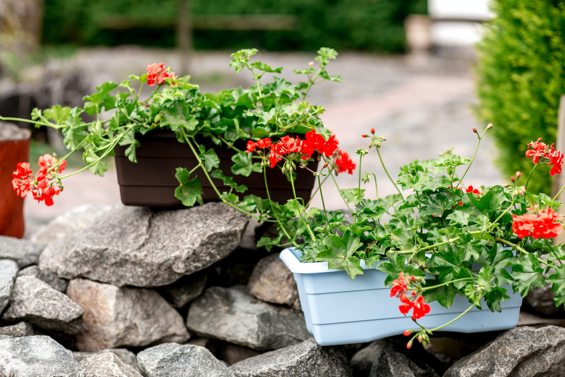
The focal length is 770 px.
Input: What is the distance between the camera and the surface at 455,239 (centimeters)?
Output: Its depth is about 117.1 cm.
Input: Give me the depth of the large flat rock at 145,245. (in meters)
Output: Around 1.402 m.
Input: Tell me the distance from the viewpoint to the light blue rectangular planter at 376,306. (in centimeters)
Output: About 124.9 cm from the camera.
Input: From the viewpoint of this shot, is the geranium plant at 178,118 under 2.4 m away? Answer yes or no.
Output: Yes.
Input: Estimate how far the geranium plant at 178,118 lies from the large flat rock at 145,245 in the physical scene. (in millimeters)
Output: Roughly 252 mm in a straight line.
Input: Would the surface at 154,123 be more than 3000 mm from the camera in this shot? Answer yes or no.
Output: No.
